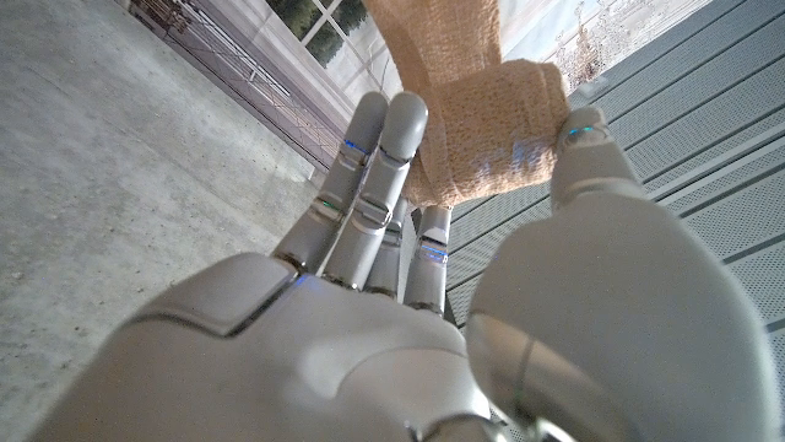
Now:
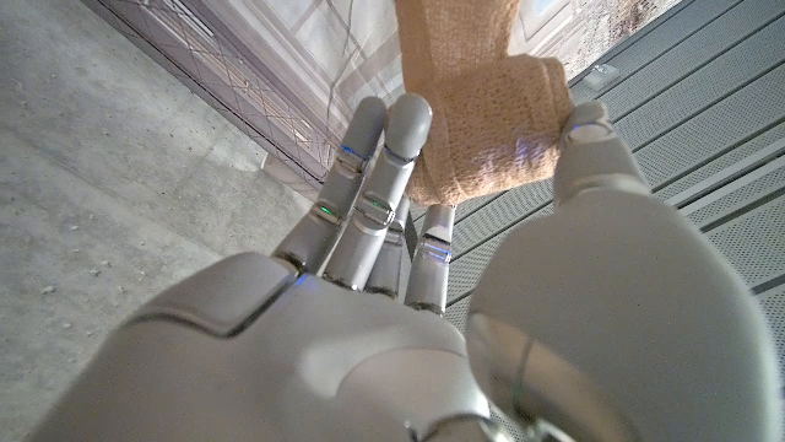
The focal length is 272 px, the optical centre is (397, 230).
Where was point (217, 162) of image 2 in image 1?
[281, 177]
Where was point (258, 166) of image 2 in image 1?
[306, 177]
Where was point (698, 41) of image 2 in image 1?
[677, 56]
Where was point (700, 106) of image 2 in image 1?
[673, 118]
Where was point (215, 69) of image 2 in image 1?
[289, 116]
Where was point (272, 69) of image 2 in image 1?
[327, 114]
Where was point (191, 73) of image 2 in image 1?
[274, 120]
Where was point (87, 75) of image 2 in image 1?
[207, 124]
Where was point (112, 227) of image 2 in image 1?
[238, 228]
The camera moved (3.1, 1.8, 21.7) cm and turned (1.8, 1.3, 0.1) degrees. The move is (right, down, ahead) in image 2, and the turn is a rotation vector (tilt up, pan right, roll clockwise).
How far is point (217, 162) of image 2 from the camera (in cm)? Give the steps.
In image 1: (281, 177)
Lens distortion: small
With the camera's turn undone = (281, 177) rotated by (-1.8, -1.3, -0.1) degrees = (274, 186)
Disparity in x = 274 - 217 = 57 px
Pixels from centre = 274 - 397 = -123 px
Depth = (focal length × move right - pixels from centre × move ahead) / disparity = (272 × 3.1 - (-123) × 21.7) / 57 = (843.2 - (-2669.1)) / 57 = 3512.3 / 57 = 61.6 cm
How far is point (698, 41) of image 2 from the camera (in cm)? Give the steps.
In image 1: (677, 56)
Lens distortion: small, but non-square pixels can throw off triangulation
Depth ≈ 129.6 cm
